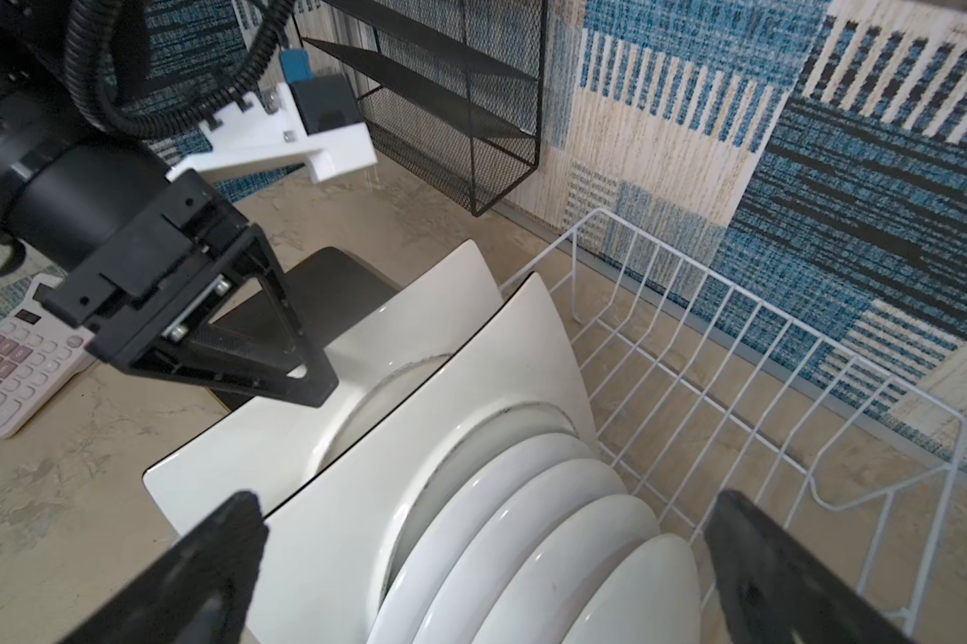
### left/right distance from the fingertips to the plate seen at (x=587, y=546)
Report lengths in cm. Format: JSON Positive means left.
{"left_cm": -5.2}

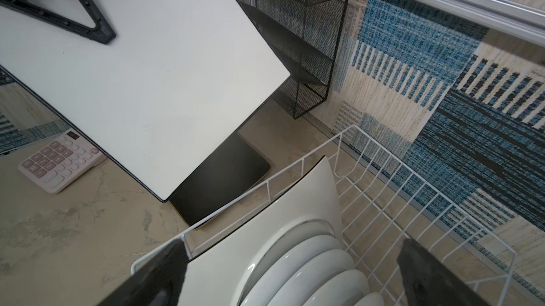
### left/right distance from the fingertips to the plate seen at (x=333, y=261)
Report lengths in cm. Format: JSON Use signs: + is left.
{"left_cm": -4.7}

